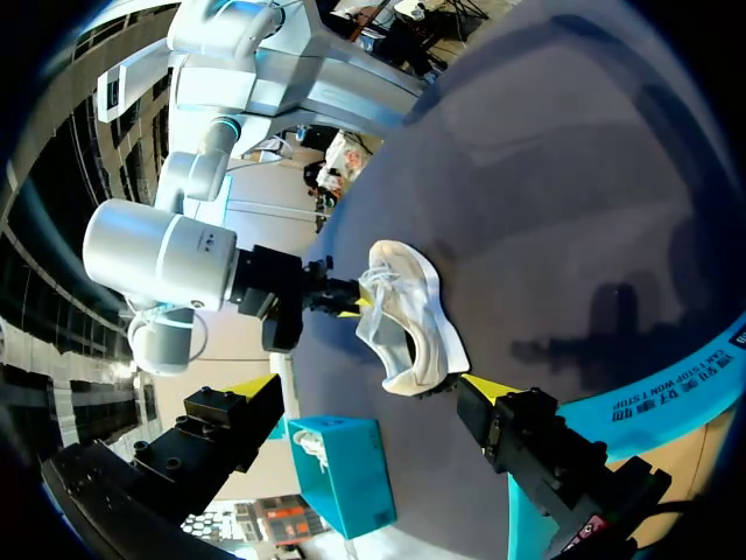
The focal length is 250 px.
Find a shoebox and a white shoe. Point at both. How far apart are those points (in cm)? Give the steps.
Shoebox: at (351, 495), depth ≈ 39.1 cm
White shoe: at (400, 280), depth ≈ 38.0 cm
Offset in the image plane ≈ 47.1 cm
Depth offset = 39.1 − 38.0 = 1.1 cm
Total distance = √(offset in the image plane² + depth offset²) = √(47.1² + 1.1²) = 47.1 cm
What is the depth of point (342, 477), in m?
0.405
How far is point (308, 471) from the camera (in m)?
0.653
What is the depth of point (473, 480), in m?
0.278
